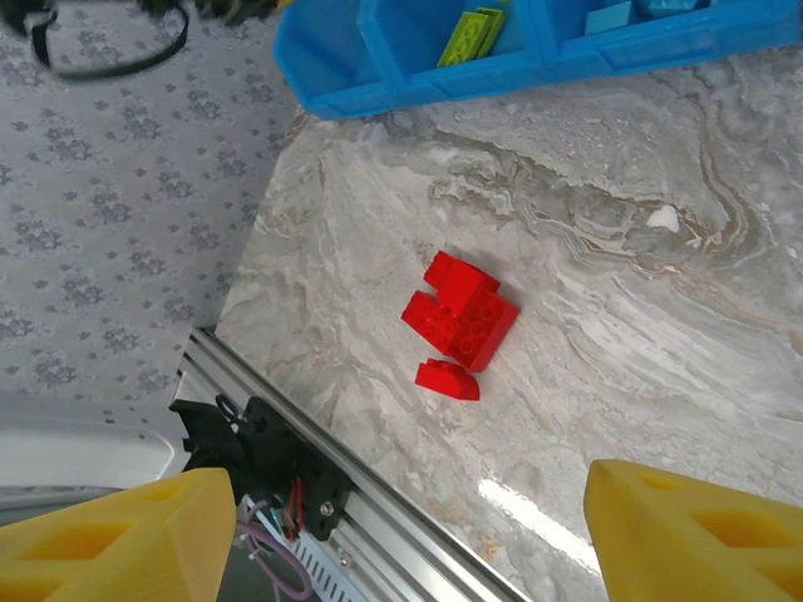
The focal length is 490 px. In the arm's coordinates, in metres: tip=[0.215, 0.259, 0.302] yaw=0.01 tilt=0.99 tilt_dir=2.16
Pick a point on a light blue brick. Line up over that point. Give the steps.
Light blue brick: at (611, 19)
Going straight down, the gripper lands at: (706, 466)
Gap right in the picture ≈ 0.008 m (measured parallel to the ground, though from here the point appears left of the landing spot)
Gap up in the picture ≈ 0.317 m
Picture right, in the arm's axes = (cos(yaw), sin(yaw)) = (cos(0.01), sin(0.01)) = (1.000, 0.010)
Picture up, in the arm's axes = (-sin(yaw), cos(yaw)) = (-0.010, 1.000)
Move = gap right × picture right + gap up × picture up = 0.008 × (1.000, 0.010) + 0.317 × (-0.010, 1.000) = (0.005, 0.317) m
Goal = tip + move = (0.215, 0.259) + (0.005, 0.317) = (0.220, 0.576) m
Distance to move = √(0.005² + 0.317²) = 0.317 m
Lined up to begin with (within 0.02 m)? 0.317 ≥ 0.02, so no
